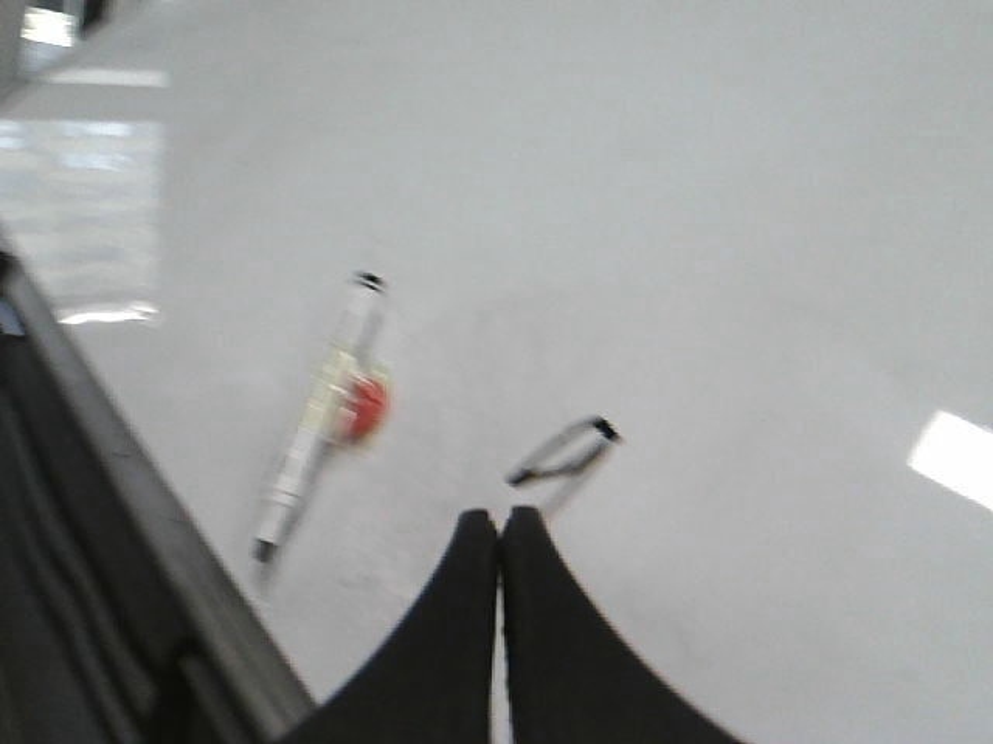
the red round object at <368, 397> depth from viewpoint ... 34.3 cm
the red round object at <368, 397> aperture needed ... 1.8 cm
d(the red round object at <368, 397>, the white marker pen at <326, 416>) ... 2.3 cm
